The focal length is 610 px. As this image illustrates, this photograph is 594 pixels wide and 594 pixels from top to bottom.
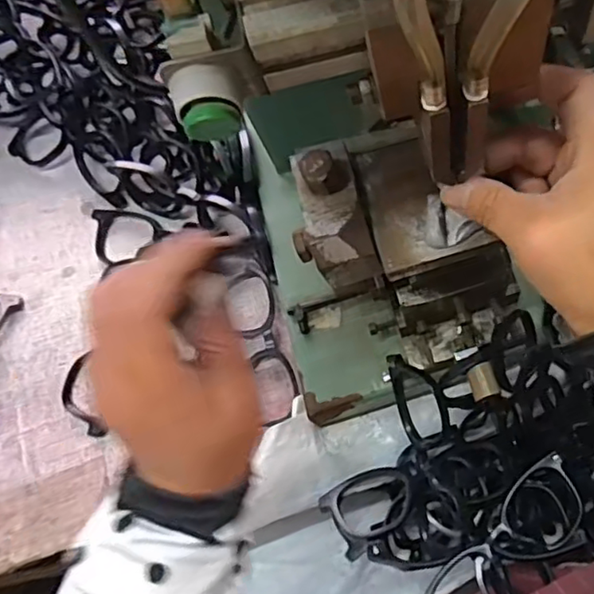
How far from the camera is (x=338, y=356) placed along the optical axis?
17.22 inches

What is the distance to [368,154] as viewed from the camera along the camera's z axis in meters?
0.322

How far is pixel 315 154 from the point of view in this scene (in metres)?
0.303

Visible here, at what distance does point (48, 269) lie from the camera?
0.566 meters

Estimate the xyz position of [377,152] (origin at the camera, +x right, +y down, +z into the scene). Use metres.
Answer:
(0.046, -0.079, 0.320)

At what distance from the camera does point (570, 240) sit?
0.230 meters

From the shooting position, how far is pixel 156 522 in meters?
0.298

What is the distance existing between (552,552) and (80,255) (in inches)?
17.06

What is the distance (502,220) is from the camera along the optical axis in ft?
0.825

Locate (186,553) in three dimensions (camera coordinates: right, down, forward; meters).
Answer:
(-0.041, 0.108, 0.292)

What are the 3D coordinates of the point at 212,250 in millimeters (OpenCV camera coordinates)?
(-29, -20, 256)

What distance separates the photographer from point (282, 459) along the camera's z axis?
0.450 meters

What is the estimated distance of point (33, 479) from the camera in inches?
20.17
